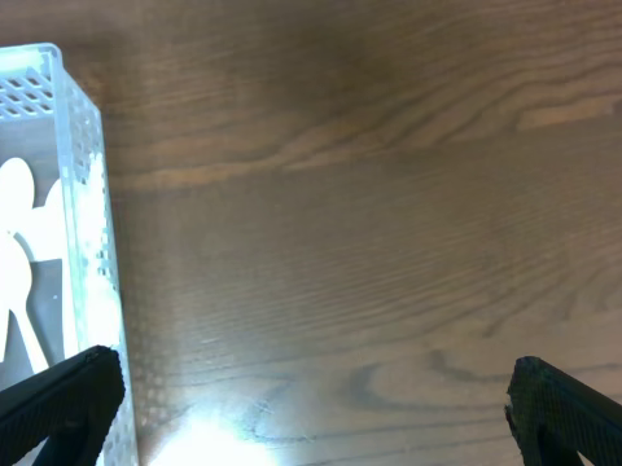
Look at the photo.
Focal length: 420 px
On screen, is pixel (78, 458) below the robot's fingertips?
yes
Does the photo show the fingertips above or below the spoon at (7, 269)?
below
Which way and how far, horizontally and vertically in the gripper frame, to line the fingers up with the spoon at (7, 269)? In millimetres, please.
251 to the left, then 99 down
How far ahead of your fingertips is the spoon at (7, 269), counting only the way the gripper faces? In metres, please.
0.223
